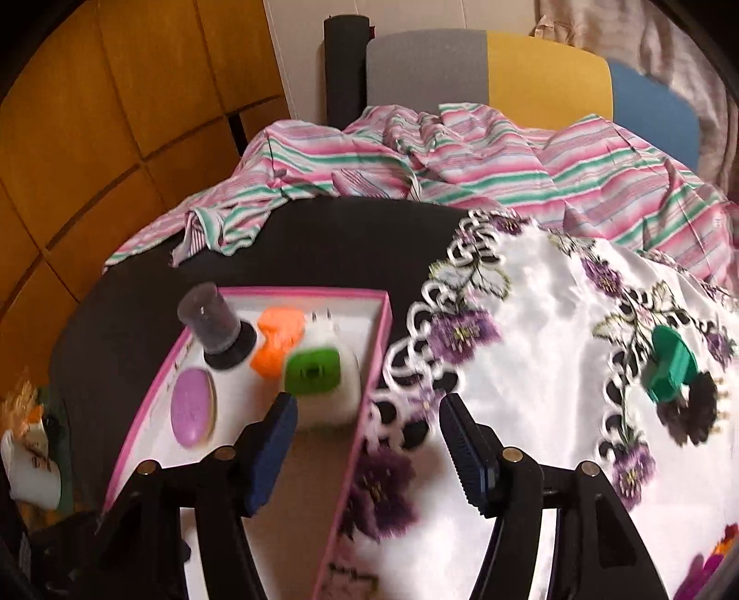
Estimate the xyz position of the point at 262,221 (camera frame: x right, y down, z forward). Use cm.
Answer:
(-15.4, -14.9, 37.9)

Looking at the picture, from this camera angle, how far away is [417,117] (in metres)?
0.633

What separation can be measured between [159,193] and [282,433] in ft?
2.985

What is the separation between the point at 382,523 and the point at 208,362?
196mm

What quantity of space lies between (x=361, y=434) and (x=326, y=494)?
0.160 feet

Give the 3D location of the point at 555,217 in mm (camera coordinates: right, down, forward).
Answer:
(333, -187, 398)

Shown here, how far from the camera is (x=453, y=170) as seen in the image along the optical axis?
450mm

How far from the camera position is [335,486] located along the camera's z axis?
0.507 feet

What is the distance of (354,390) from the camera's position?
0.523 ft

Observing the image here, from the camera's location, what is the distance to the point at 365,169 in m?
0.448

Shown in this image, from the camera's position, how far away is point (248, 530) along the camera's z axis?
0.138m

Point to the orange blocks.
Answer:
[276, 341]

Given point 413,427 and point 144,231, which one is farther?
point 144,231

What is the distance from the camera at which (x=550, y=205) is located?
1.301 ft

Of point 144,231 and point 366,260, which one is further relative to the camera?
point 144,231

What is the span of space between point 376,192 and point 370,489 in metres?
0.439

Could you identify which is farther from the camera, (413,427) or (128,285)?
(128,285)

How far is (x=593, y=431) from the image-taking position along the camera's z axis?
5.65 inches
